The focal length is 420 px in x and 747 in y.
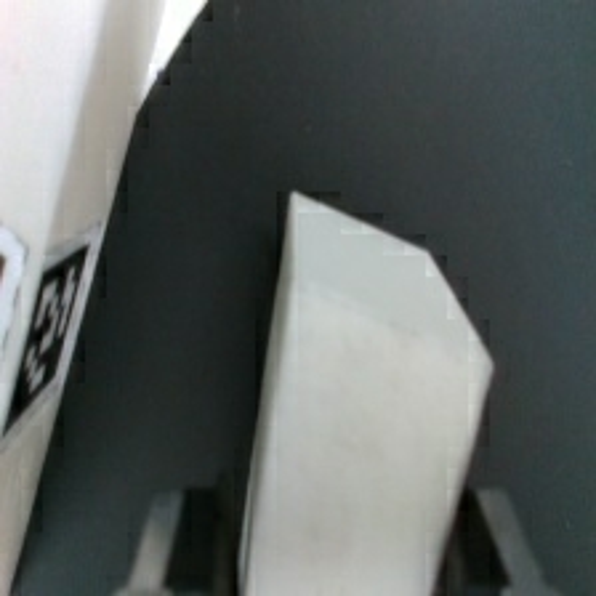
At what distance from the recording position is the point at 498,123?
0.103 metres

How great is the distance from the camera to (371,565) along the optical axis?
72mm

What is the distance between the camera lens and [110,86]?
7.9 cm

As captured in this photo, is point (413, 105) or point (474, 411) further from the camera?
point (413, 105)

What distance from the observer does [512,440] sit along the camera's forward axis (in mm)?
113

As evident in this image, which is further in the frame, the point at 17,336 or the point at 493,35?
the point at 493,35

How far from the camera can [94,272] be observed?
10.1 centimetres

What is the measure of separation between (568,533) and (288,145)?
0.322 feet

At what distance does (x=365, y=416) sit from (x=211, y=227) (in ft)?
0.169

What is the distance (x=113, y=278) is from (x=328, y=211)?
5.3 centimetres

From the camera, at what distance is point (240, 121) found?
0.325 ft

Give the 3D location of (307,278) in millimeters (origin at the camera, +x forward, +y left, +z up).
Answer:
(64, -1, 1)

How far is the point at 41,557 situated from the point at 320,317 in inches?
3.56

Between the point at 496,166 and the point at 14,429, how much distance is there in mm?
112

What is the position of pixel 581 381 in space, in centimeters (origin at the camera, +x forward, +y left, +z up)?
(11.3, -7.5, -1.3)

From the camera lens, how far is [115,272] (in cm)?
10.1

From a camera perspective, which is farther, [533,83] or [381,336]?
[533,83]

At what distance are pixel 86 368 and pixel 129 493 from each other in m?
0.021

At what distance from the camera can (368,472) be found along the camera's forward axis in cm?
6.8

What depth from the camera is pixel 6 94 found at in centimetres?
6.6

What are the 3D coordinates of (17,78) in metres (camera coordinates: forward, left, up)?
(0.065, 0.044, 0.019)
